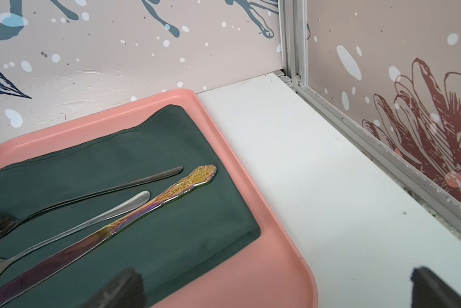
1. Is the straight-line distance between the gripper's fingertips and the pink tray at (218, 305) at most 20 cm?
yes
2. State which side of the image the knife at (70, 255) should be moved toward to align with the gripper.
right
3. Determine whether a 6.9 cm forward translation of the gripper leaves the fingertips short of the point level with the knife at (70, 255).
yes
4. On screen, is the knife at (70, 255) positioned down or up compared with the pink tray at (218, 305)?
up
